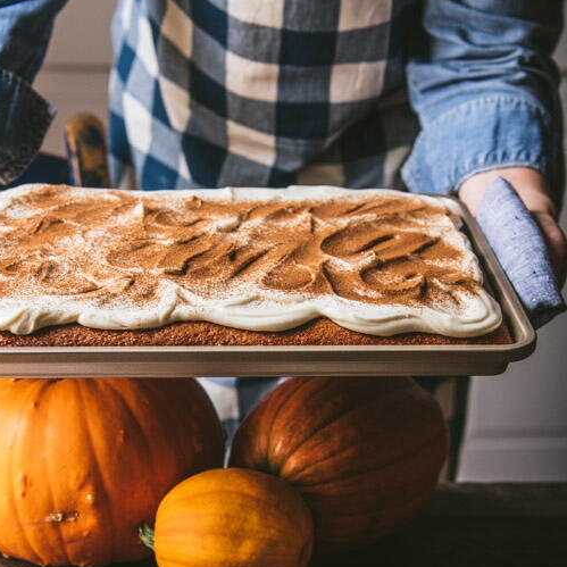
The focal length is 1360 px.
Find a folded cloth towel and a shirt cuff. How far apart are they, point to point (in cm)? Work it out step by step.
Folded cloth towel: at (520, 251), depth ≈ 102.6 cm
Shirt cuff: at (483, 144), depth ≈ 121.8 cm
Offset in the image plane ≈ 9.4 cm
Depth offset = 121.8 - 102.6 = 19.2 cm
Distance = √(offset in the image plane² + depth offset²) = √(9.4² + 19.2²) = 21.4 cm
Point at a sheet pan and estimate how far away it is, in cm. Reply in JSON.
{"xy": [238, 356], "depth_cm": 90.6}
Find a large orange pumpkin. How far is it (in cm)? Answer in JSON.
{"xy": [76, 463], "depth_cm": 99.2}
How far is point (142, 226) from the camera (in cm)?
105.4
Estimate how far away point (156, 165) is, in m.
1.534
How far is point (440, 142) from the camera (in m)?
1.262
